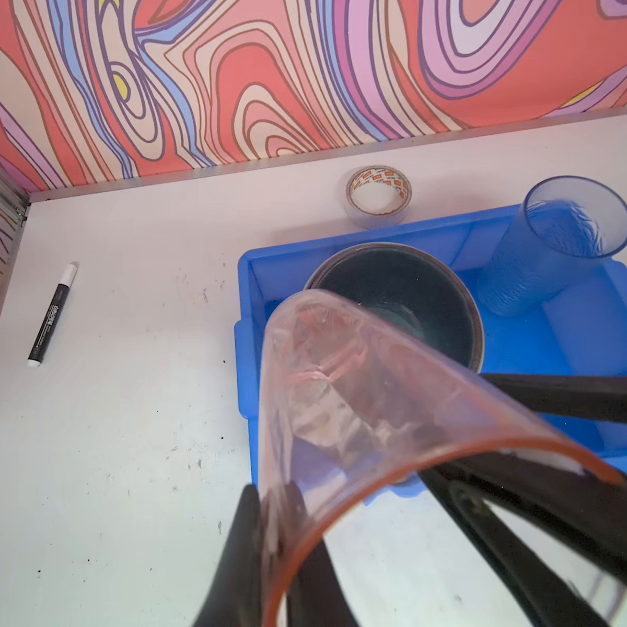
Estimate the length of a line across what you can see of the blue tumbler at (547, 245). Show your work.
Actual size ≈ 8.0 cm
Edge pixels: (519, 210), (575, 281)
Apparent size = √((575 − 519)² + (281 − 210)²) = 90 px
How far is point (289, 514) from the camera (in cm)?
7.8
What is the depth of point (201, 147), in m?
0.579
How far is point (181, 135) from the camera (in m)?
0.558
